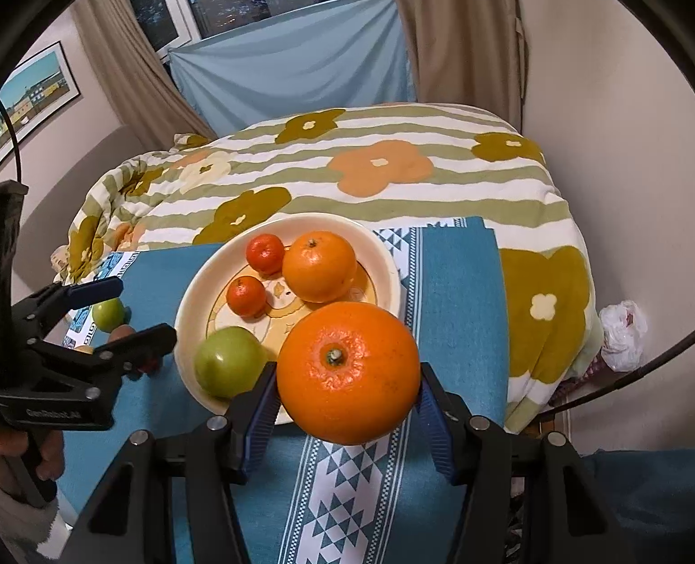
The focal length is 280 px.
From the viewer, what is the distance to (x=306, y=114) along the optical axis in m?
1.040

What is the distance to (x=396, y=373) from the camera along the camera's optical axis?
0.088 m

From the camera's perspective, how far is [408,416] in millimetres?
168

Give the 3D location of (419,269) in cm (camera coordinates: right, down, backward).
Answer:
(6.3, -1.2, -23.7)

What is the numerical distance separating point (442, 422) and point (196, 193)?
105.2 cm

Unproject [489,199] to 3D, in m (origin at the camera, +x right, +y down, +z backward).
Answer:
(0.308, -0.183, -0.530)

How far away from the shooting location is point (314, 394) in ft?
0.277

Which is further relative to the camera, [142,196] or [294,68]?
[294,68]

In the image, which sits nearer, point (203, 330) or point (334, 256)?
point (334, 256)

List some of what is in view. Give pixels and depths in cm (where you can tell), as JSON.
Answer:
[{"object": "plate", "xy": [382, 252], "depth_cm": 21.8}, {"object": "white plastic bag", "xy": [624, 334]}]

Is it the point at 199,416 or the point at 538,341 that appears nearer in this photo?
the point at 199,416

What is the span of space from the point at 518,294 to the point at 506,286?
1.06 inches

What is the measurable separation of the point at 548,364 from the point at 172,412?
51.6cm

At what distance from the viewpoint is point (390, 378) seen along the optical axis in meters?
0.087

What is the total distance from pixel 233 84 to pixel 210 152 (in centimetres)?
54.4

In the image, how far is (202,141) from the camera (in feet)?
4.409

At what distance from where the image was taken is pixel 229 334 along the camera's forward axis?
180mm

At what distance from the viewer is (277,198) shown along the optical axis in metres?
0.689
